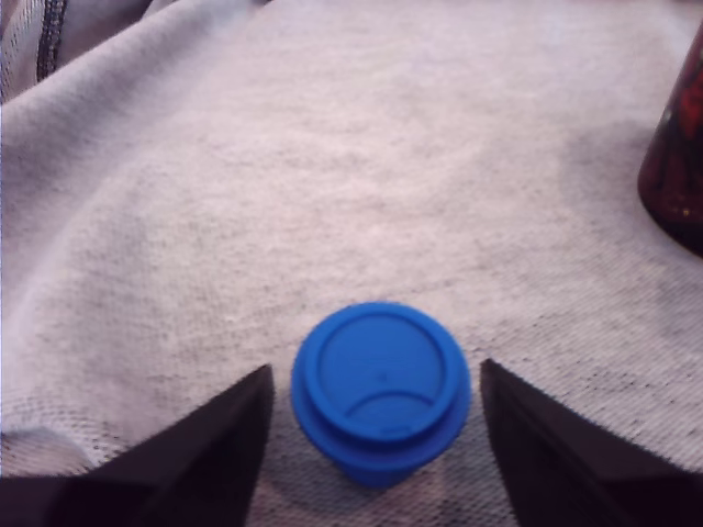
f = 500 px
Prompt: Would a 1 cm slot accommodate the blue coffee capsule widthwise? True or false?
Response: False

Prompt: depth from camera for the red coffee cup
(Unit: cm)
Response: Roughly 16.0 cm

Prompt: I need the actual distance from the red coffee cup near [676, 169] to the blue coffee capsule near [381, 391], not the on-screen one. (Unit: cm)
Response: Roughly 13.1 cm

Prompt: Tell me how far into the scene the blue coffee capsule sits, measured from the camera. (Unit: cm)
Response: Roughly 9.3 cm

